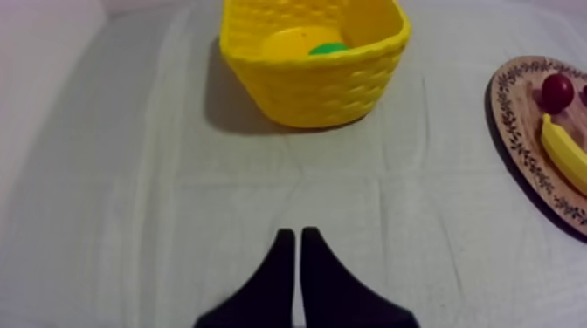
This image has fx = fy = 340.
depth reading for pixel x=191, y=61	18.6 in
depth reading for pixel x=418, y=148	14.0 in
depth reading for pixel x=541, y=51	18.0 in
depth reading for pixel x=167, y=270	11.4 in
depth reading for pixel x=403, y=146	14.1 in
